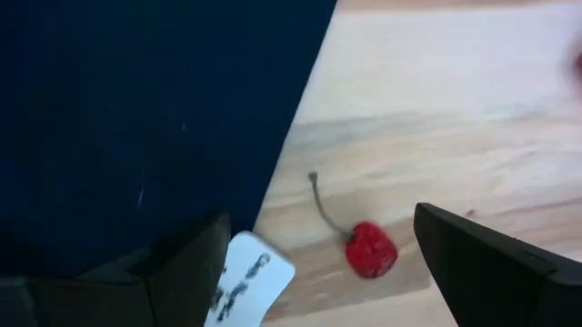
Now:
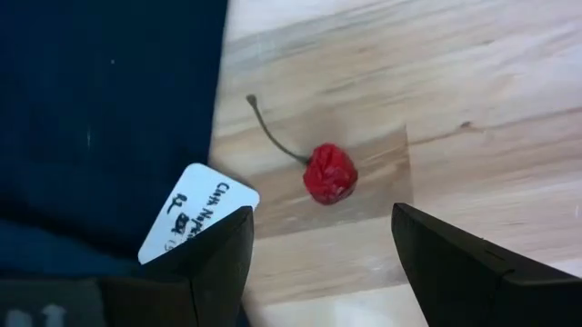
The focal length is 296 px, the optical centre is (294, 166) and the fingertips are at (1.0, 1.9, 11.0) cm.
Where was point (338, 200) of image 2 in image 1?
[381, 274]
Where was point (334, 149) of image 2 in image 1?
[374, 226]
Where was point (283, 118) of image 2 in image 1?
[331, 195]
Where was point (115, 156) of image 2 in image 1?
[160, 220]
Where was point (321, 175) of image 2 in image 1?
[366, 249]
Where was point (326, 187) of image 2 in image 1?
[370, 260]
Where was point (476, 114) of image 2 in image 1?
[479, 204]
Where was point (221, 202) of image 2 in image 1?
[258, 275]
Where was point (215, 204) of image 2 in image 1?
[252, 278]
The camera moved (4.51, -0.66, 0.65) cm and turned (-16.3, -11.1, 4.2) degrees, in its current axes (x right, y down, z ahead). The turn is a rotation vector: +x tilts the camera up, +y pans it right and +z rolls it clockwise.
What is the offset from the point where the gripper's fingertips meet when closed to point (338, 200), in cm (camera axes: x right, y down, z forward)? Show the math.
Match in image 1: (381, 274)
Lens distortion: small
Without the rotation = (381, 274) rotated by (16.3, 11.1, -4.2) degrees = (446, 181)
Parallax in x = 446 - 338 = 108 px
Pixels from centre = 446 - 294 = 152 px
Depth = (focal length * move right - pixels from centre * move ahead) / parallax = (296 * 4.51 - 152 * 0.65) / 108 = (1334.96 - 98.8) / 108 = 1236.16 / 108 = 11.4 cm
Right of the camera = (x - centre x) * depth / focal length = (338 - 294) * 11.4 / 296 = 1.7 cm
Down from the camera = (y - centre y) * depth / focal length = (200 - 166) * 11.4 / 296 = 1.3 cm
From the fingertips = (right, down, depth) - fingertips = (1.7, 1.3, 11.4) - (1.0, 1.9, 11.0) = (0.7, -0.6, 0.4) cm
Is that point where the fingertips would close? maybe
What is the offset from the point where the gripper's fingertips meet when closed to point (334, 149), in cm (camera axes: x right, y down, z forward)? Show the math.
Match in image 1: (374, 226)
Lens distortion: small
Without the rotation = (374, 226) rotated by (16.3, 11.1, -4.2) degrees = (440, 133)
Parallax in x = 440 - 334 = 106 px
Pixels from centre = 440 - 294 = 146 px
Depth = (focal length * move right - pixels from centre * move ahead) / parallax = (296 * 4.51 - 146 * 0.65) / 106 = (1334.96 - 94.9) / 106 = 1240.06 / 106 = 11.7 cm
Right of the camera = (x - centre x) * depth / focal length = (334 - 294) * 11.7 / 296 = 1.6 cm
Down from the camera = (y - centre y) * depth / focal length = (149 - 166) * 11.7 / 296 = -0.7 cm
From the fingertips = (right, down, depth) - fingertips = (1.6, -0.7, 11.7) - (1.0, 1.9, 11.0) = (0.6, -2.6, 0.7) cm
Is that point where the fingertips would close? no
